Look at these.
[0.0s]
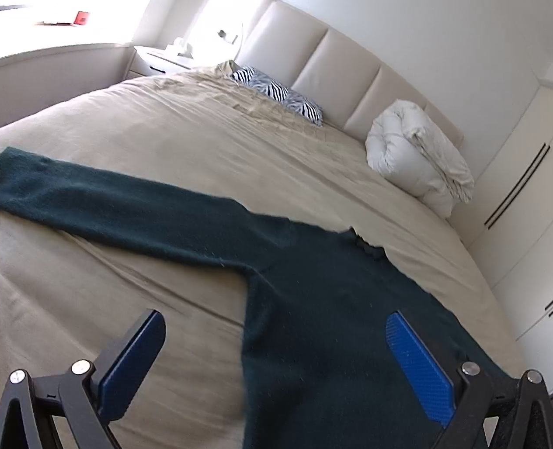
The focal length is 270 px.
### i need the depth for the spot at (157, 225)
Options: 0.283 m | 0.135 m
0.283 m

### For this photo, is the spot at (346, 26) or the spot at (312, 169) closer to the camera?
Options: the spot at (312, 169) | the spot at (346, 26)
the spot at (312, 169)

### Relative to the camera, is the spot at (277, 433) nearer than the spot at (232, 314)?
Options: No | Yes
Yes

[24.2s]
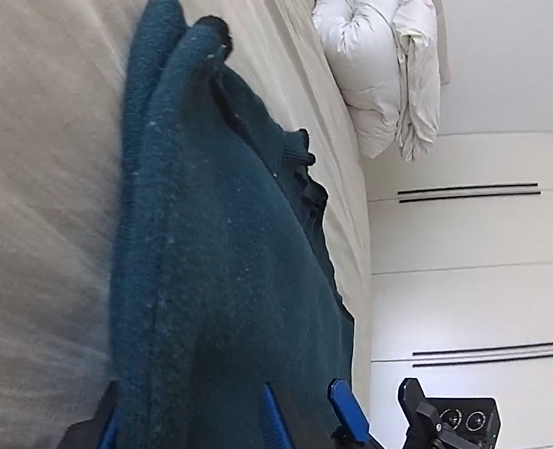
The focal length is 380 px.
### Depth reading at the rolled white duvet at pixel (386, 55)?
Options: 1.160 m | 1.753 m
1.160 m

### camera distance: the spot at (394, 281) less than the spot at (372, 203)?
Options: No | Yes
Yes

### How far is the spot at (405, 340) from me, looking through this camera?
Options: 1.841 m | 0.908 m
1.841 m

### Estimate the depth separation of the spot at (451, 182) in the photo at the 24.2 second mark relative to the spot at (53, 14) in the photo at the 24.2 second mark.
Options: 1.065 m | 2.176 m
2.176 m

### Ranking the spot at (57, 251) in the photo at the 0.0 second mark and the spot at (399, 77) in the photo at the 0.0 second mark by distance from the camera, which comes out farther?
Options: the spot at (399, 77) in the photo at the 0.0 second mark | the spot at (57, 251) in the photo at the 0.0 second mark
the spot at (399, 77) in the photo at the 0.0 second mark

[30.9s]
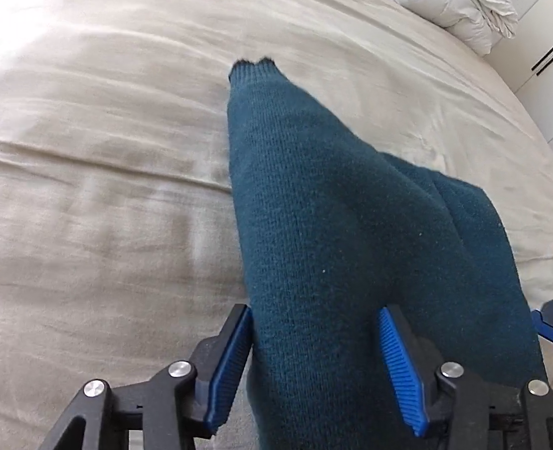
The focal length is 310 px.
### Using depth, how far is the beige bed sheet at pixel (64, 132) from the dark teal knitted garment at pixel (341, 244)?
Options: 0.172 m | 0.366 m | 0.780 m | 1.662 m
0.172 m

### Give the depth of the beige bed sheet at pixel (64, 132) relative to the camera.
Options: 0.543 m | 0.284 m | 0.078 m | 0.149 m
0.149 m

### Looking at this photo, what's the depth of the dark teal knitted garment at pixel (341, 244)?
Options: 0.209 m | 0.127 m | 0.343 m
0.127 m

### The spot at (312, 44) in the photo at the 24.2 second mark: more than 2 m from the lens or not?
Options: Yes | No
No

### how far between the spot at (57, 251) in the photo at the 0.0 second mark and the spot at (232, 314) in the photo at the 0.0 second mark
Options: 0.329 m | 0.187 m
0.187 m

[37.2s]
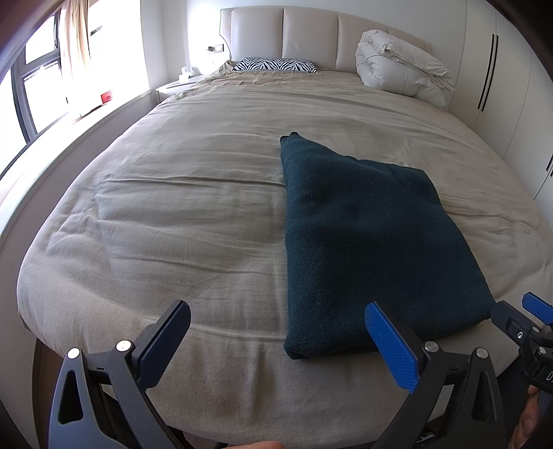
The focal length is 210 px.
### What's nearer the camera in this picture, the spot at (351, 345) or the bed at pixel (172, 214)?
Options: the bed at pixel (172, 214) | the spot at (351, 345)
the spot at (351, 345)

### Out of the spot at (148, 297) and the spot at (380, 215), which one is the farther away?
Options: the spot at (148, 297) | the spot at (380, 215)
the spot at (380, 215)

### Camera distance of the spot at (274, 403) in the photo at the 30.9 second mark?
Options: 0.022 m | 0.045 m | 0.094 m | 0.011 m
0.094 m

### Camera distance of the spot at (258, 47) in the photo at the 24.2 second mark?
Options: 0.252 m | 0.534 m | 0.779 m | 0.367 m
0.367 m

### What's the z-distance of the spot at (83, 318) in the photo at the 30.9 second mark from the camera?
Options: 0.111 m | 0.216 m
0.111 m

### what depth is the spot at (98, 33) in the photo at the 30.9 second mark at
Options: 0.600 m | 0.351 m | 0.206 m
0.206 m

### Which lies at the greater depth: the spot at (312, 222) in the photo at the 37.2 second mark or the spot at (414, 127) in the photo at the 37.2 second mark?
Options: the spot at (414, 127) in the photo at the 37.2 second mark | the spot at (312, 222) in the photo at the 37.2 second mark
the spot at (414, 127) in the photo at the 37.2 second mark

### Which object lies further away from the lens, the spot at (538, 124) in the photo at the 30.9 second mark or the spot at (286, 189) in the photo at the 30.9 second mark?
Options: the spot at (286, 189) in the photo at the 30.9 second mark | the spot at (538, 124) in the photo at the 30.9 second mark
the spot at (538, 124) in the photo at the 30.9 second mark

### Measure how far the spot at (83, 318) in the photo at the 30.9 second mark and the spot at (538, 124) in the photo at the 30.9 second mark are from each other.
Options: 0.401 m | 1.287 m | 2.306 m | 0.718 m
2.306 m

